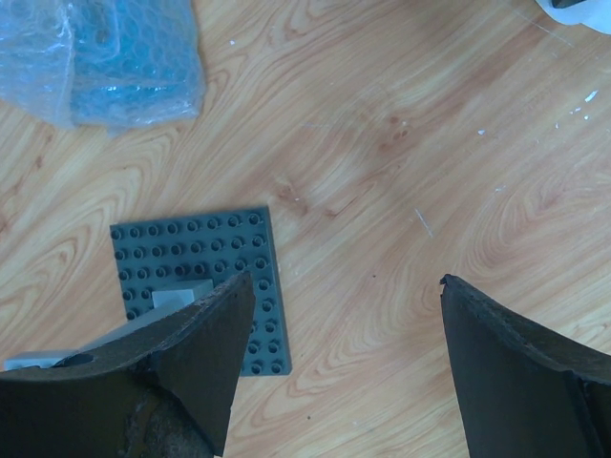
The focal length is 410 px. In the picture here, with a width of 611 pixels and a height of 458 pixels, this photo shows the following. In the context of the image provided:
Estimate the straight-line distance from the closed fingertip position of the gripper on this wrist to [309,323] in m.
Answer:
0.173

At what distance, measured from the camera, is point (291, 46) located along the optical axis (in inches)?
11.34

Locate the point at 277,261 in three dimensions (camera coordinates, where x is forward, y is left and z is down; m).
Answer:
(0.312, 0.020, 0.025)

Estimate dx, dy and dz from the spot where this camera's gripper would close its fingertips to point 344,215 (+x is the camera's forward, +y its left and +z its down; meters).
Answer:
(0.146, -0.013, -0.029)

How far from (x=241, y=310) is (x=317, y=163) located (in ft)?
0.586

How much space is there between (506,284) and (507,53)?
0.501 ft

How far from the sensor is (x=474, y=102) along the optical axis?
261 mm

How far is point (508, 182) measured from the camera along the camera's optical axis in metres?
0.262

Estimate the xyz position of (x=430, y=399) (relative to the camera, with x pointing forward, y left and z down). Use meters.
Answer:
(0.296, -0.092, 0.127)

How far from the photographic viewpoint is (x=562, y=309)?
26.3cm

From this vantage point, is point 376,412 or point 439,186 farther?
point 376,412

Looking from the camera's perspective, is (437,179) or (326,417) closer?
(437,179)

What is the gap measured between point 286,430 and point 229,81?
0.889ft

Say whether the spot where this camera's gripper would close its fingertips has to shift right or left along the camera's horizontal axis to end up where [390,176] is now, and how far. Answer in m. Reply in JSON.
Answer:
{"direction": "right", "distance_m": 0.044}

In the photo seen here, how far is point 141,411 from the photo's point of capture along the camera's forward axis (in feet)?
0.234

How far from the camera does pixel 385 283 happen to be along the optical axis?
293 millimetres

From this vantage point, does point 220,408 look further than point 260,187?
No

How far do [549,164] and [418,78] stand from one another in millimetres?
103

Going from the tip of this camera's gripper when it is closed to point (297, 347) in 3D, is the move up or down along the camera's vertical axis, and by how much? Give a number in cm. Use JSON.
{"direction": "down", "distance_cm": 7.2}

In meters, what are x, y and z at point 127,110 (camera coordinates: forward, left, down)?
(0.289, 0.118, -0.079)

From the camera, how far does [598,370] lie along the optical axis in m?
0.063

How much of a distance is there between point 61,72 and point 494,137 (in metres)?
0.256

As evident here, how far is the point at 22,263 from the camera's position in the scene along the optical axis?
37.2 centimetres

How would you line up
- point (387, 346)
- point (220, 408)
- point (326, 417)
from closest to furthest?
point (220, 408) < point (387, 346) < point (326, 417)

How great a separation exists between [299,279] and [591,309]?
0.671 ft

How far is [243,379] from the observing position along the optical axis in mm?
334

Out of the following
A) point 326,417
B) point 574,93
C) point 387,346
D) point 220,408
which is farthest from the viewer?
point 326,417
